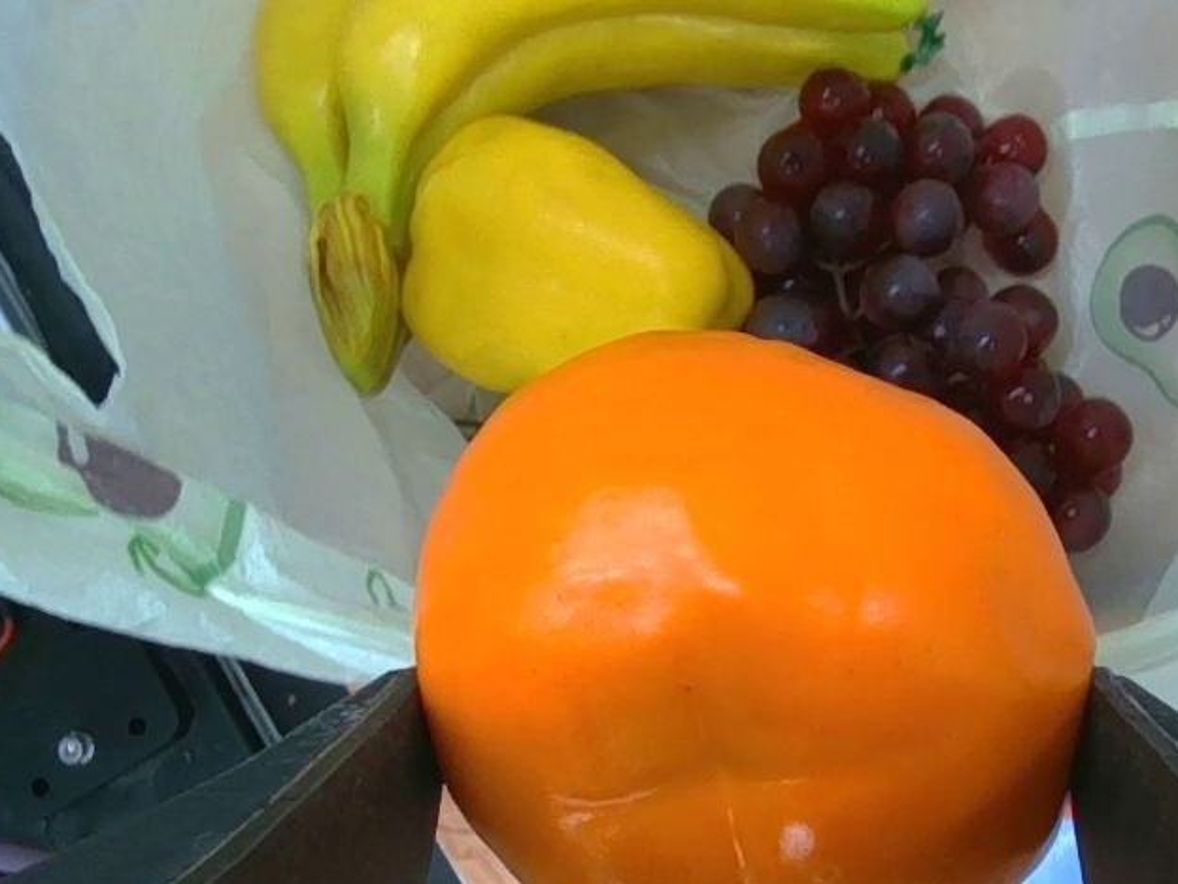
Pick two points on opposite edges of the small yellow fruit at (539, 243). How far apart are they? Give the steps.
True size ~ 7.5 cm
Edge pixels: (404, 281), (677, 205)
Apparent size = sqrt((677 - 404)**2 + (281 - 205)**2) = 283 px
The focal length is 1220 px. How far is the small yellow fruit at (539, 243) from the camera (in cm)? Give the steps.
Depth = focal length * true size / apparent size = 1220 * 7.5 / 283 = 32.3 cm
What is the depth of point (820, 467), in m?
0.128
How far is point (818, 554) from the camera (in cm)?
12.3
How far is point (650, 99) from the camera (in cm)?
38.0
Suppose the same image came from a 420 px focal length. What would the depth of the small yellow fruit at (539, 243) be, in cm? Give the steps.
Depth = focal length * true size / apparent size = 420 * 7.5 / 283 = 11.1 cm
